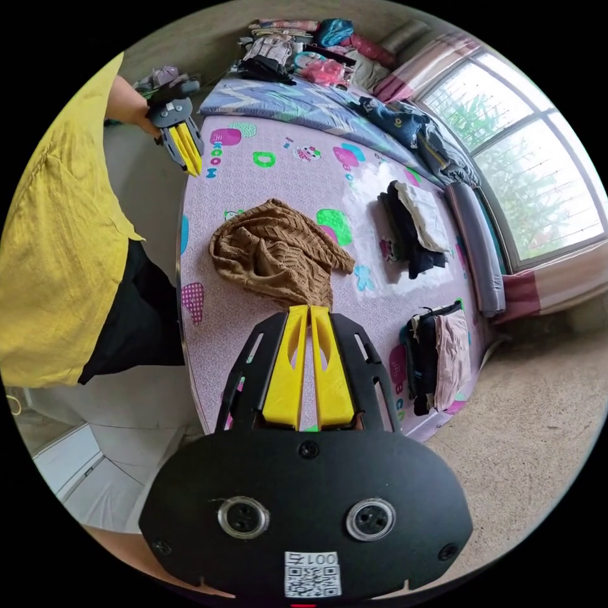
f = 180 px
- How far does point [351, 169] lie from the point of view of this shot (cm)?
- approximately 70.0 cm
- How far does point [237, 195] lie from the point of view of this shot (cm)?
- approximately 49.4 cm
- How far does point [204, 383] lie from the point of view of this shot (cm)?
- approximately 39.8 cm
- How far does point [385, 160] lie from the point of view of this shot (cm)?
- approximately 82.9 cm
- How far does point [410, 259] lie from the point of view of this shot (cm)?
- approximately 62.4 cm
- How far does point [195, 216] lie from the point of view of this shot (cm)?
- approximately 44.3 cm
